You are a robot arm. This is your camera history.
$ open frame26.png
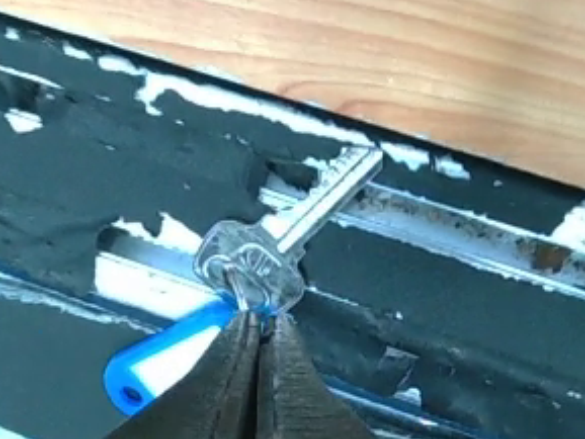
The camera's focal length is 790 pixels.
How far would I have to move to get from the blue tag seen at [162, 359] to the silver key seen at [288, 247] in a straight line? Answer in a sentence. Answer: Taking depth into account, the blue tag seen at [162, 359] and the silver key seen at [288, 247] are 4.8 centimeters apart.
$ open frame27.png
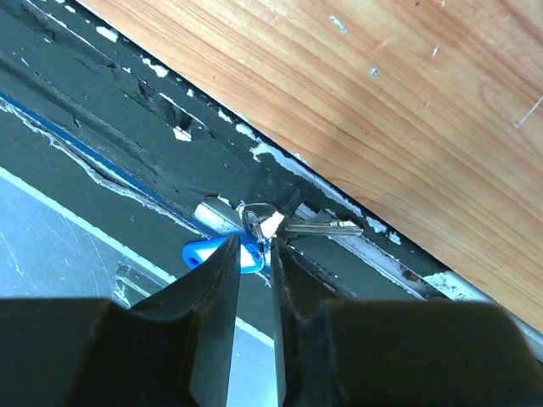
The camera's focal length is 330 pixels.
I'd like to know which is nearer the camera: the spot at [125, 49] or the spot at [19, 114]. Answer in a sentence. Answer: Of the spot at [125, 49] and the spot at [19, 114], the one in front from the camera's view is the spot at [125, 49].
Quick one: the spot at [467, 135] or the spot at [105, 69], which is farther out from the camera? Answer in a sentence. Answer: As for the spot at [105, 69] and the spot at [467, 135], the farther away is the spot at [105, 69].
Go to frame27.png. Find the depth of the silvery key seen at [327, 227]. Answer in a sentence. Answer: The estimated depth of the silvery key seen at [327, 227] from the camera is 13.5 centimeters.
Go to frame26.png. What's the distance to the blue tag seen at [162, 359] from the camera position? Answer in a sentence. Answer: Along the camera's viewing axis, the blue tag seen at [162, 359] is 18.8 centimeters out.
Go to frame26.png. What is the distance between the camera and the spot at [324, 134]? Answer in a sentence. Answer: The spot at [324, 134] has a depth from the camera of 15.7 centimeters.
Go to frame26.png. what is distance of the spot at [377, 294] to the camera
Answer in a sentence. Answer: The camera sees the spot at [377, 294] at a depth of 17.2 centimeters.
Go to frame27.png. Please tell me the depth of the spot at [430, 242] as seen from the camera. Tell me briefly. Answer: The spot at [430, 242] is at a depth of 12.4 centimeters.
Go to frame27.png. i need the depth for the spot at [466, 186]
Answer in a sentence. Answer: Looking through the camera, the spot at [466, 186] is about 10.5 centimeters away.
